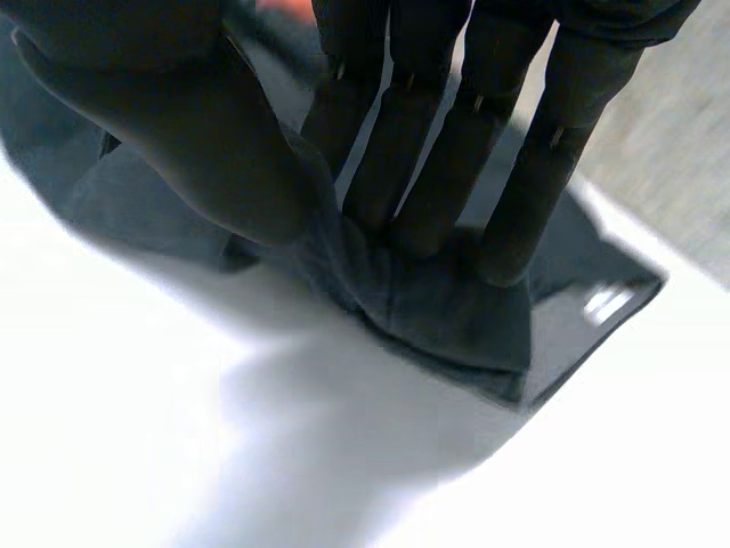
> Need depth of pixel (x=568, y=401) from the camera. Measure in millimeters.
259
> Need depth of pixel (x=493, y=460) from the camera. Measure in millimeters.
209
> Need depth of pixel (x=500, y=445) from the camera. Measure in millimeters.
216
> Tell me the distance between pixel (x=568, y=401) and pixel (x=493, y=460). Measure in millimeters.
78
